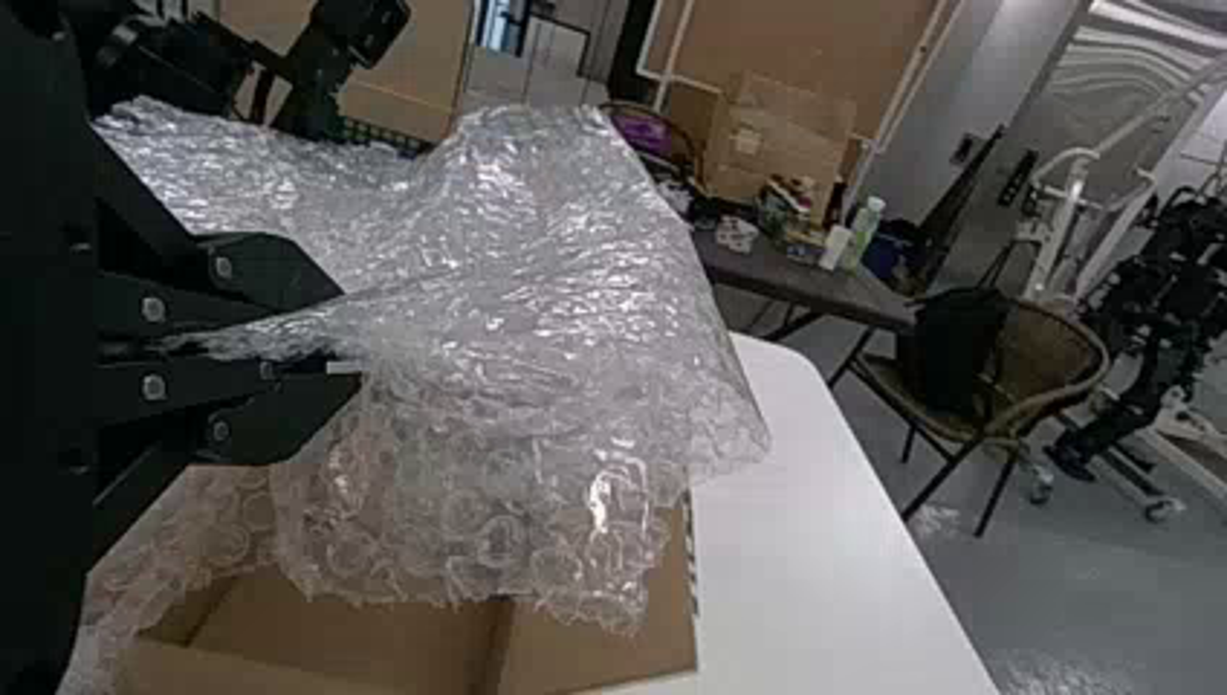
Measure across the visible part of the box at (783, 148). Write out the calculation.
Actual size ≈ 37.9 cm
Endpoints: (710, 128), (841, 164)
Apparent size = sqrt((841 - 710)^2 + (164 - 128)^2) = 136 px
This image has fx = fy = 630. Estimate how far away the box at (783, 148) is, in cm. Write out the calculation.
Distance from the camera = focal length * actual size / apparent size = 630 * 37.9 / 136 = 175.6 cm
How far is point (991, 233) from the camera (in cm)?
412.5
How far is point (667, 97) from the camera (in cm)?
318.5
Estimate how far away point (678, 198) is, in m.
1.51
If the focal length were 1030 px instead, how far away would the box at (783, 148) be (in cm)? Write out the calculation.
Distance from the camera = focal length * actual size / apparent size = 1030 * 37.9 / 136 = 287.0 cm
